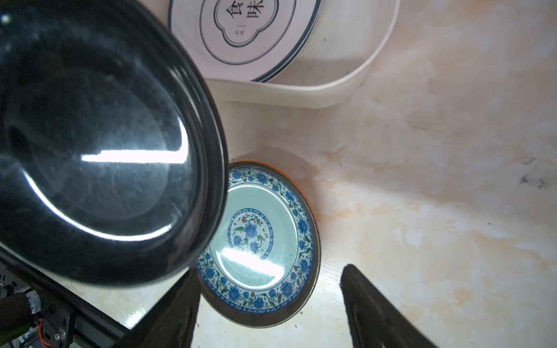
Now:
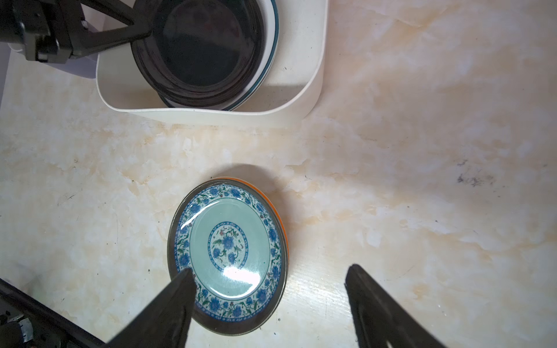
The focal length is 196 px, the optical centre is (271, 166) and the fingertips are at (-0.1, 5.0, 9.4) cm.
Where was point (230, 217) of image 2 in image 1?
[254, 204]
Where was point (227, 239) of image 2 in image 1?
[250, 227]
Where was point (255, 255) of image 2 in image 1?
[281, 247]
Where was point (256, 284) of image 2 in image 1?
[281, 276]
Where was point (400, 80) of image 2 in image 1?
[462, 61]
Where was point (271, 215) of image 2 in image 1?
[302, 206]
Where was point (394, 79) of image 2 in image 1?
[455, 59]
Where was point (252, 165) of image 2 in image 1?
[279, 149]
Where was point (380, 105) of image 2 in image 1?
[436, 89]
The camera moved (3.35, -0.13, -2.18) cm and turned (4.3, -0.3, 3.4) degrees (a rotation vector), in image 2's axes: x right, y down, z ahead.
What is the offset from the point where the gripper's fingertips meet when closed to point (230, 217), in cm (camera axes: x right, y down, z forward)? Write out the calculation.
Same point in image 1: (254, 204)
Lens distortion: small
With the camera's turn undone = (254, 204) rotated by (-4.3, 0.3, -3.4) degrees = (258, 220)
Shift in x = 258 − 230 = 28 px
Pixels from centre = 258 − 271 = -13 px
Depth = (focal length × move right − pixels from centre × move ahead) ÷ shift = (196 × 3.35 − (-13) × (-2.18)) ÷ 28 = (656.6 − 28.34) ÷ 28 = 628.26 ÷ 28 = 22.4 cm
Right of the camera ≈ -4.7 cm
Down from the camera ≈ 5.5 cm
Offset = (right, down, depth) − fingertips = (-4.7, 5.5, 22.4) − (-0.1, 5.0, 9.4) = (-4.6, 0.5, 13.0) cm
Between the fingers? no
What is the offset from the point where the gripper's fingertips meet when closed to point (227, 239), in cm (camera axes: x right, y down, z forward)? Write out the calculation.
Same point in image 1: (250, 227)
Lens distortion: small
With the camera's turn undone = (250, 227) rotated by (-4.3, 0.3, -3.4) degrees = (255, 245)
Shift in x = 255 − 227 = 28 px
Pixels from centre = 255 − 271 = -16 px
Depth = (focal length × move right − pixels from centre × move ahead) ÷ shift = (196 × 3.35 − (-16) × (-2.18)) ÷ 28 = (656.6 − 34.88) ÷ 28 = 621.72 ÷ 28 = 22.2 cm
Right of the camera ≈ -5.0 cm
Down from the camera ≈ 7.9 cm
Offset = (right, down, depth) − fingertips = (-5.0, 7.9, 22.2) − (-0.1, 5.0, 9.4) = (-4.9, 2.9, 12.8) cm
Between the fingers? no
